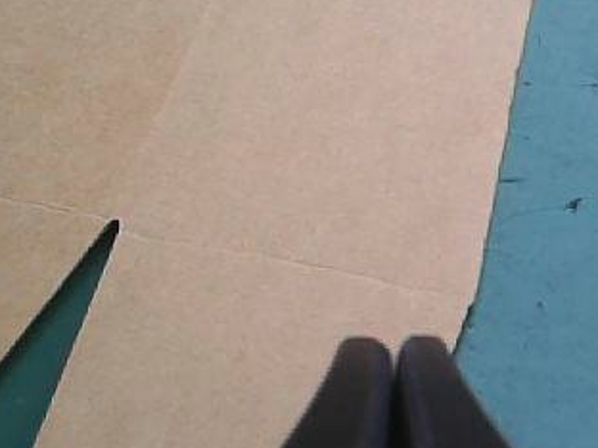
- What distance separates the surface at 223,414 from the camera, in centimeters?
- 24.3 centimeters, roughly.
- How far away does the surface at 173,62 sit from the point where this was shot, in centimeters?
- I'd say 29.4 centimeters.
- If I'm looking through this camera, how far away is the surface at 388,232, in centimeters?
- About 26.1 centimeters from the camera.
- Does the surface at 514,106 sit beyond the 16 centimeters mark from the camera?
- yes
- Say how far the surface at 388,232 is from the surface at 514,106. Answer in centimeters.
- 5.7 centimeters
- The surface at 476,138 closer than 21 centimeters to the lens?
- no
